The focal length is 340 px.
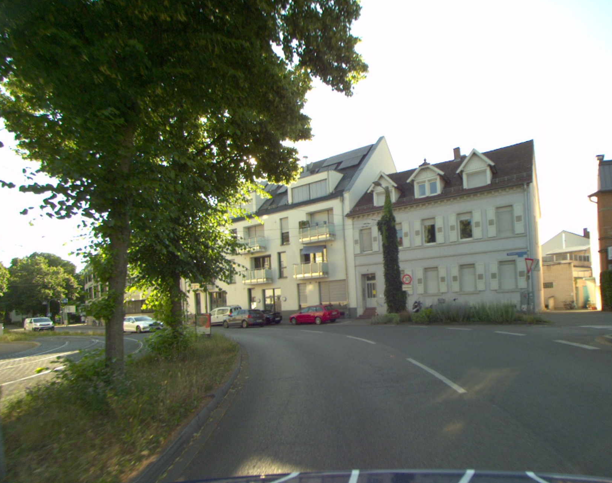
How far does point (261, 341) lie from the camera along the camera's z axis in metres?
15.1

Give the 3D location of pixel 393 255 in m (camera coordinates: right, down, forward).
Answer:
(5.39, 0.81, 20.26)

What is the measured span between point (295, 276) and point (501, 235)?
16597 millimetres

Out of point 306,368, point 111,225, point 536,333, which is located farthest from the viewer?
point 536,333

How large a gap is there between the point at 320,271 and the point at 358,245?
3.90 metres

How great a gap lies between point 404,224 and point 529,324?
42.8 feet

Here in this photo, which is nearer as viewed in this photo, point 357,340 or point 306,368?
point 306,368

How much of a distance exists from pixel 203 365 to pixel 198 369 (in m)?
0.86

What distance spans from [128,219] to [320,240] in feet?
76.2

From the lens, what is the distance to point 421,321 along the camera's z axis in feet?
55.7

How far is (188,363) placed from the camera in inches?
355

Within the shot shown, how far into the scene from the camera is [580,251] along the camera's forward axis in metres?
48.3

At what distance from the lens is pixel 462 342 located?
9875 mm

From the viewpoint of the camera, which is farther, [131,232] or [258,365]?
[258,365]

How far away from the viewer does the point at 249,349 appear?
41.1 feet

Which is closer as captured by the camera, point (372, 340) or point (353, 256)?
point (372, 340)

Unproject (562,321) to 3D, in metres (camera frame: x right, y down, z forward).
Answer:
(12.62, 3.79, 14.62)

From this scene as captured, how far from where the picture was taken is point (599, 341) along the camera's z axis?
8163 mm

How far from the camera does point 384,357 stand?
8.46 metres

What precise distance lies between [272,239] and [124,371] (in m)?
27.4

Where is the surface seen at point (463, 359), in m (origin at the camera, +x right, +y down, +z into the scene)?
(3.77, 2.77, 7.31)

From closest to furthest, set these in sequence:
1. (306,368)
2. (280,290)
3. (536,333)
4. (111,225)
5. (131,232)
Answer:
(111,225) → (131,232) → (306,368) → (536,333) → (280,290)

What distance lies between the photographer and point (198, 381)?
6762 mm
